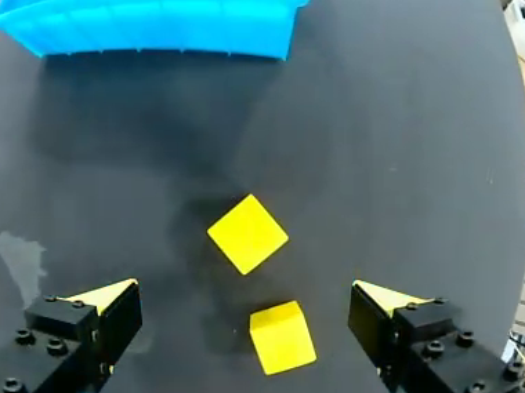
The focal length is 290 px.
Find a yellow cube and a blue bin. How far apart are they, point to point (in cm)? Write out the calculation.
Yellow cube: pixel (247, 235), depth ≈ 14.3 cm
Blue bin: pixel (72, 0), depth ≈ 12.6 cm
Gap across the image ≈ 16.9 cm
Depth gap = 14.3 - 12.6 = 1.7 cm
Total distance = √(gap across the image² + depth gap²) = √(16.9² + 1.7²) = 17.0 cm
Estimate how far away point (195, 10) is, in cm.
14.0
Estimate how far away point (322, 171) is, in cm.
17.8
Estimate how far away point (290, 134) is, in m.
0.182
